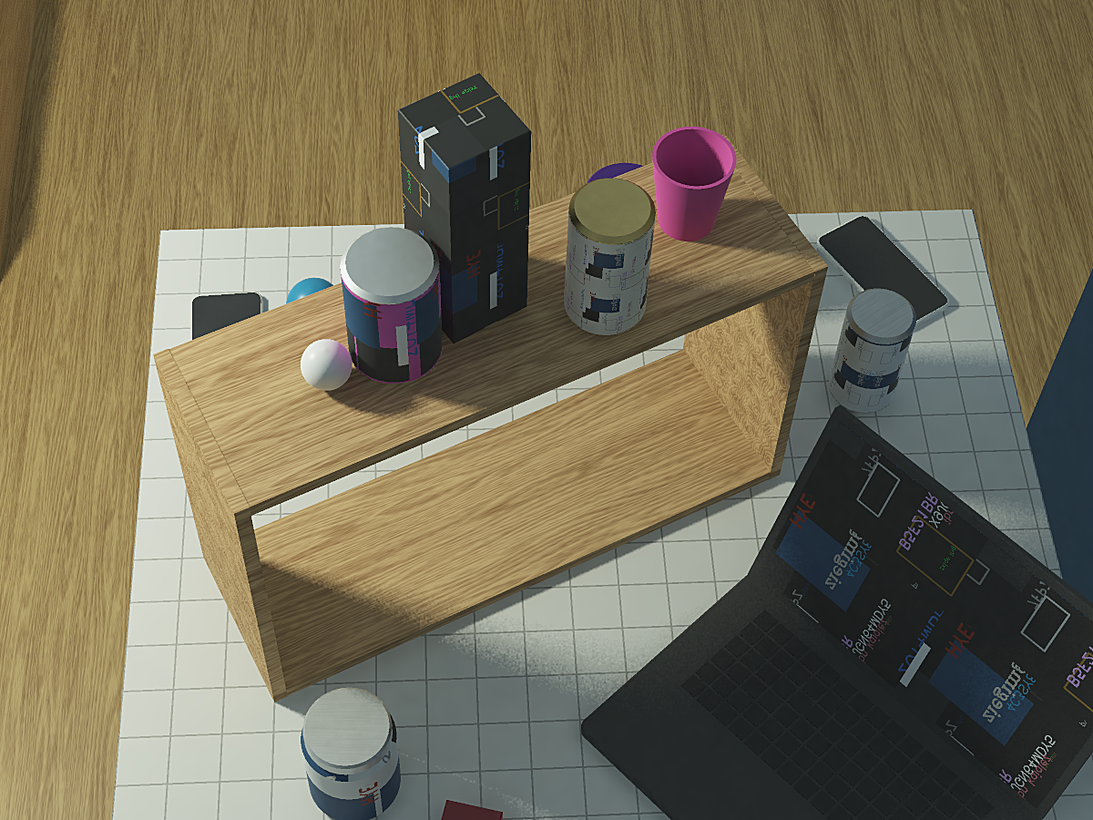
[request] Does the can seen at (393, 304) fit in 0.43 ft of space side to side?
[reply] Yes.
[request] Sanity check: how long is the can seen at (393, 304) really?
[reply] 0.4 ft.
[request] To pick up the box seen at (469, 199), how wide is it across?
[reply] 0.3 ft.
